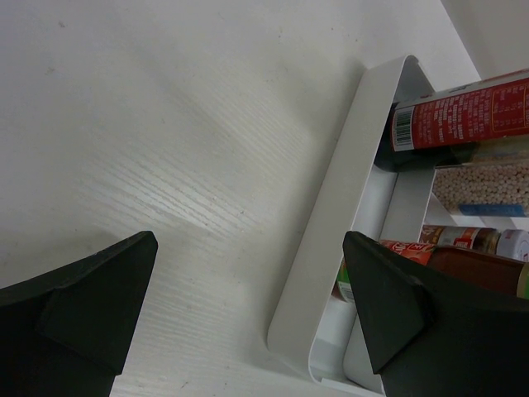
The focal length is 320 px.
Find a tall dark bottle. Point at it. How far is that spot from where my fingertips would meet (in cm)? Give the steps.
Where the fingertips would meet: at (248, 239), depth ≈ 14.9 cm
Tall dark bottle: at (474, 123), depth ≈ 22.3 cm
Ahead = object depth - fingertip depth = 22.3 - 14.9 = 7.4 cm
Right of the fingertips ≈ 15.6 cm
Down from the fingertips ≈ -7.2 cm
Distance = √(ahead² + right² + down²) = √(7.4² + 15.6² + (-7.2)²) = 18.7 cm
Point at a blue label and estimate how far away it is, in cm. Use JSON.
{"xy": [473, 210], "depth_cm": 30.5}
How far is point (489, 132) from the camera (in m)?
0.219
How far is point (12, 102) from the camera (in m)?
0.144
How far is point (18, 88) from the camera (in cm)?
14.5
